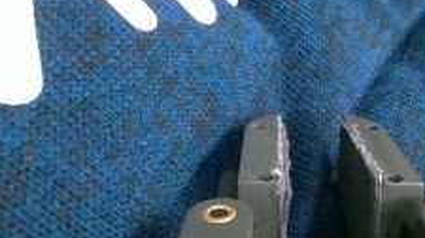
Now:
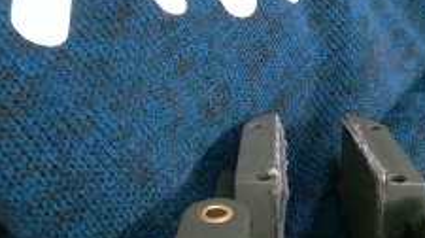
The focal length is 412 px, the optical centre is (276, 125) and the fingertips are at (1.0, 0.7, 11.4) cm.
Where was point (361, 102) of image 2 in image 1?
[267, 0]
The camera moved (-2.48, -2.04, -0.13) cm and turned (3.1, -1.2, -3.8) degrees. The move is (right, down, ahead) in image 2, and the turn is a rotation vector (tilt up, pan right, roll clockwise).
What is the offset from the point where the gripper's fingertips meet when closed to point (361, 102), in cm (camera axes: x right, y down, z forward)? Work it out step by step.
In image 1: (267, 0)
Lens distortion: small
Corrected for the turn = (267, 0) rotated by (-3.1, 1.2, 3.8) degrees = (283, 24)
Shift in x = 283 − 361 = -78 px
Pixels from centre = 283 − 276 = 7 px
Depth = (focal length × move right − pixels from centre × move ahead) / shift = (412 × (-2.48) − 7 × (-0.13)) / (-78) = (-1021.76 − (-0.91)) / (-78) = -1020.85 / (-78) = 13.1 cm
Right of the camera = (x − centre x) × depth / focal length = (361 − 276) × 13.1 / 412 = 2.7 cm
Down from the camera = (y − centre y) × depth / focal length = (102 − 125) × 13.1 / 412 = -0.7 cm
From the fingertips = (right, down, depth) − fingertips = (2.7, -0.7, 13.1) − (1.0, 0.7, 11.4) = (1.7, -1.4, 1.7) cm
Would the fingertips close on that exact spot? no
